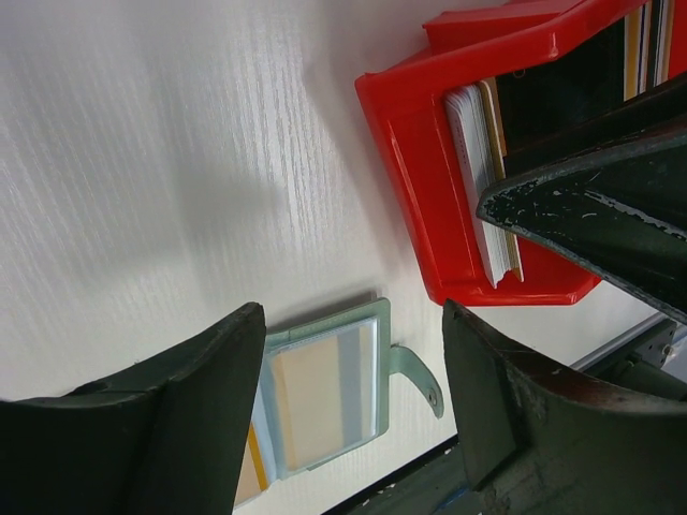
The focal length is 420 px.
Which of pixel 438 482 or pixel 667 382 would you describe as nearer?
pixel 438 482

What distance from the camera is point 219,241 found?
17.6 centimetres

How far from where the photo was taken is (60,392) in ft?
0.55

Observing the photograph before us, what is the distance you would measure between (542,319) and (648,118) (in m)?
0.23

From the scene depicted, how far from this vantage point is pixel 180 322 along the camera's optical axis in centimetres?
18.1

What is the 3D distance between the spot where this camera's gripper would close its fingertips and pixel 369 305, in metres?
0.07

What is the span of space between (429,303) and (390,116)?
0.436 feet

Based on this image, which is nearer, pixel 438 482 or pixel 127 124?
pixel 127 124

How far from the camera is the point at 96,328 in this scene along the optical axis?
0.16 meters

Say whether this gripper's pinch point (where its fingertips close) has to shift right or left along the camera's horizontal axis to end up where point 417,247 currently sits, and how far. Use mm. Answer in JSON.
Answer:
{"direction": "right", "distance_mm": 31}

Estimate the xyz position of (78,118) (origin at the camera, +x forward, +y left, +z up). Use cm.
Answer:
(13.6, 8.9, 4.6)

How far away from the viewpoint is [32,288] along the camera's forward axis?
0.15 meters

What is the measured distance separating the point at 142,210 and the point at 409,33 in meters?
0.13

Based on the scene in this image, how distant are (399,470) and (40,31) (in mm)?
324

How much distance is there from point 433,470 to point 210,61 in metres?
0.33

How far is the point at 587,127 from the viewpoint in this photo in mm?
149

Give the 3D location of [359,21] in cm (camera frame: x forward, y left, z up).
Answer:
(16.9, -0.4, 9.6)

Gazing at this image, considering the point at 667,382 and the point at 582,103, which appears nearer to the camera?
the point at 582,103

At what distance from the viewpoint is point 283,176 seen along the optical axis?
0.18 meters

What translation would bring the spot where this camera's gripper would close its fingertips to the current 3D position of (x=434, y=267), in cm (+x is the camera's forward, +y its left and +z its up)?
(4.7, -3.9, 1.5)

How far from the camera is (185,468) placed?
0.262 ft

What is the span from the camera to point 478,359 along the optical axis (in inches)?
4.06

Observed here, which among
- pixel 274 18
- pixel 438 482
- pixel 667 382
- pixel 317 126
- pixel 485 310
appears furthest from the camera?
pixel 667 382

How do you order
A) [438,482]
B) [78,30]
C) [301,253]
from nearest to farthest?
[78,30]
[301,253]
[438,482]

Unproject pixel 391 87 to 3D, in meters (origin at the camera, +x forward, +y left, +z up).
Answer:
(0.150, -0.015, 0.062)

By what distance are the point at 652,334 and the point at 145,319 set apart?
0.50 m

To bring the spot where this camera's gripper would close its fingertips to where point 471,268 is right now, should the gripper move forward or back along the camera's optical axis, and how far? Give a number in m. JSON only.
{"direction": "forward", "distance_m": 0.042}
